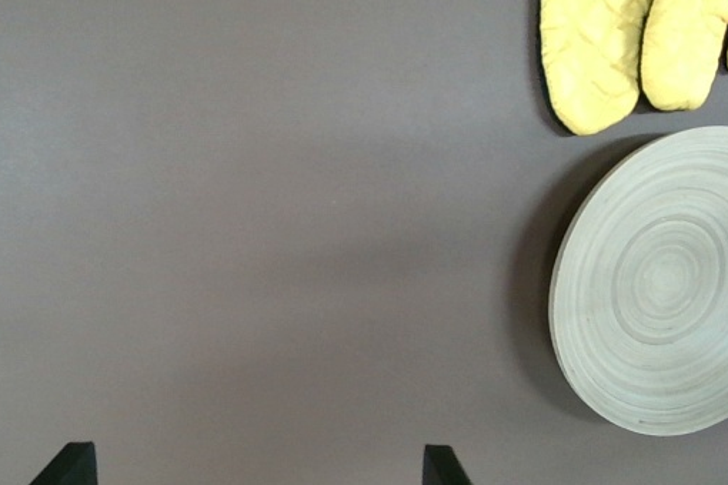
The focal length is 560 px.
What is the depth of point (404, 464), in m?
0.55
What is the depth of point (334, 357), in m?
0.51
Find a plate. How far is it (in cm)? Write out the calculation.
Position in the image: (650, 273)
Edge pixels: (648, 144), (648, 432)
Span in pixels = 432 − 144 = 288 px
True span ≈ 28.2 cm
Depth = focal length × true span / span in pixels = 560 × 28.2 / 288 = 54.8 cm
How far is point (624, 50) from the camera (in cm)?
48.6
